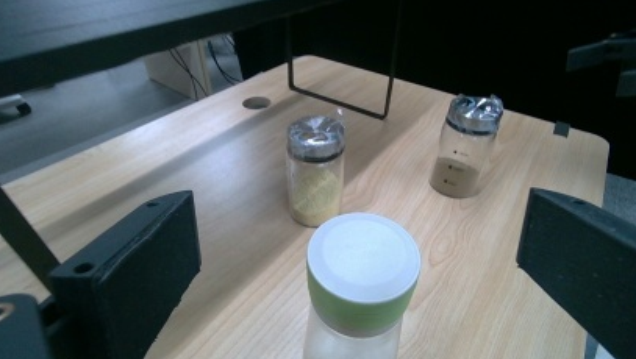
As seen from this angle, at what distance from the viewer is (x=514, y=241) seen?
0.395 meters

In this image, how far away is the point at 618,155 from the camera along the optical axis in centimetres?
110.4

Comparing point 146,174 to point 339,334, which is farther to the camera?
point 146,174

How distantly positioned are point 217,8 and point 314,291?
219 mm

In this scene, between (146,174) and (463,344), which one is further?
(146,174)

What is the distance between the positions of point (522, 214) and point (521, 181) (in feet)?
0.244

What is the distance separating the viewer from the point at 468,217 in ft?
1.401

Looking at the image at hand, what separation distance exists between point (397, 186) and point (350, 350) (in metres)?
0.306

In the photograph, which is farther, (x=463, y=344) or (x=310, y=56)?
(x=310, y=56)

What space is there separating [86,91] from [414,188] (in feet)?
7.802

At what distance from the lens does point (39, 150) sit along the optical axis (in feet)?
5.328

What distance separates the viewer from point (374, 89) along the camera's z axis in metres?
0.728

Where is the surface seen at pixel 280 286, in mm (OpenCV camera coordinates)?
(-38, 109, 345)

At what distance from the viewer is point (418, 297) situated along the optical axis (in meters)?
0.338

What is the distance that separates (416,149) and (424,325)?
30.5 cm

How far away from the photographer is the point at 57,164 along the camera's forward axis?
0.509 m

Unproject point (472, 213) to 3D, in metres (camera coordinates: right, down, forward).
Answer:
(0.199, 0.043, 0.434)

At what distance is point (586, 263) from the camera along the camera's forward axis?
2.88 inches

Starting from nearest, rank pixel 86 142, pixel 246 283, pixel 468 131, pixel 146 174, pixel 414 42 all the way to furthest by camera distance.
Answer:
pixel 246 283, pixel 468 131, pixel 146 174, pixel 414 42, pixel 86 142

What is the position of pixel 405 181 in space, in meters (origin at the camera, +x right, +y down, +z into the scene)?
(0.125, 0.003, 0.482)

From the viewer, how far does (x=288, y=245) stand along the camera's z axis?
0.387 metres

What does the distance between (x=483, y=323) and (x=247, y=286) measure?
23.1 centimetres

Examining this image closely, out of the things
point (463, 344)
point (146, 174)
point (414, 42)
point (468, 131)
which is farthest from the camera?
point (414, 42)
